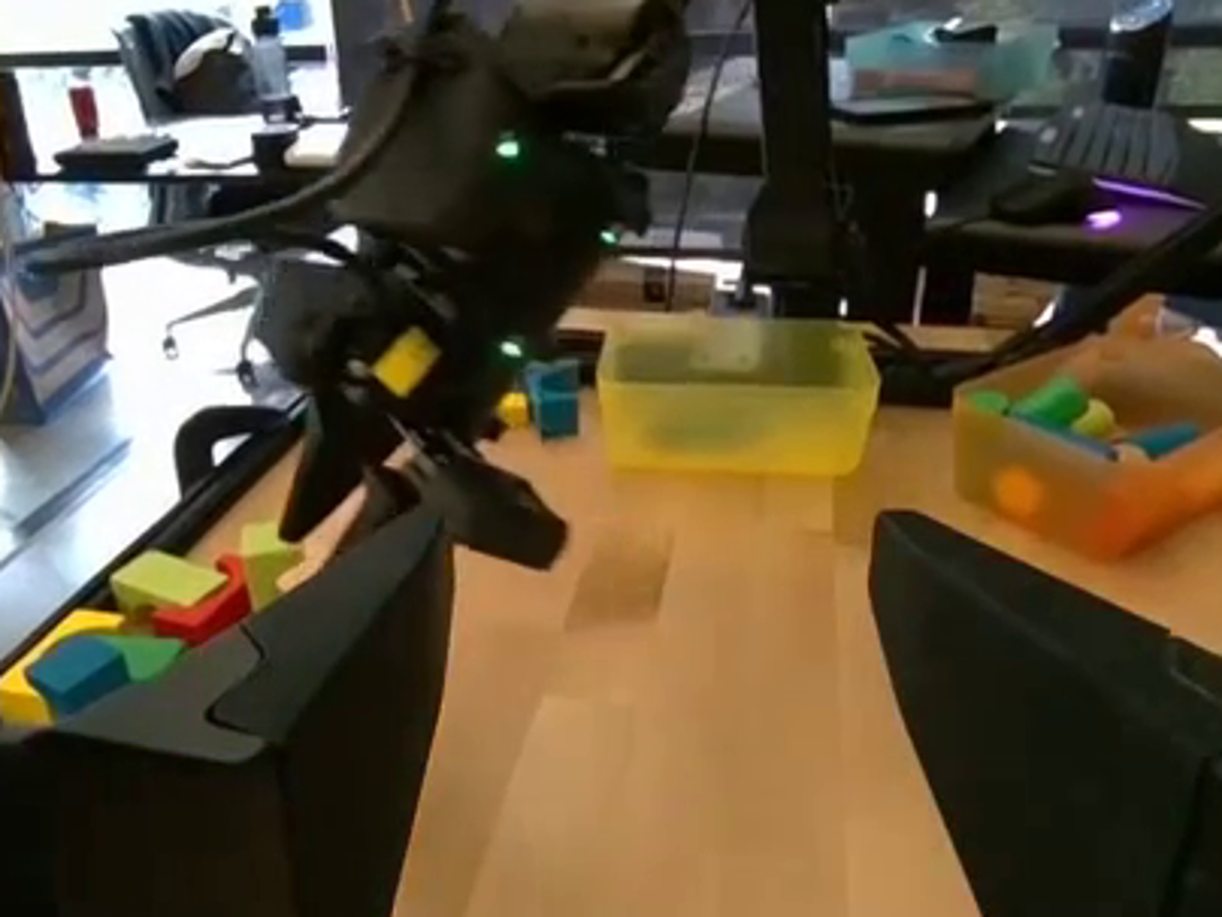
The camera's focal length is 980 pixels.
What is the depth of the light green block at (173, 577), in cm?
50.8
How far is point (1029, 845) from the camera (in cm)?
7.6
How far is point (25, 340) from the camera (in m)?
2.782
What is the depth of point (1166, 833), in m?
0.061
